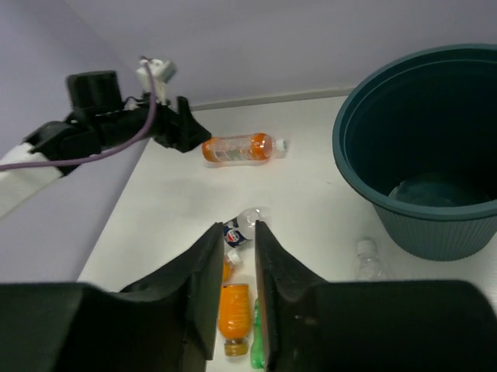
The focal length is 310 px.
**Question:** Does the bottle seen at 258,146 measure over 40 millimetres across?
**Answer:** yes

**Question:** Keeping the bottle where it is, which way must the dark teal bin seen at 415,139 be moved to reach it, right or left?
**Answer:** left

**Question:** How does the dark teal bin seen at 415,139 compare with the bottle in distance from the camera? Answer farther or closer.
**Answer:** closer

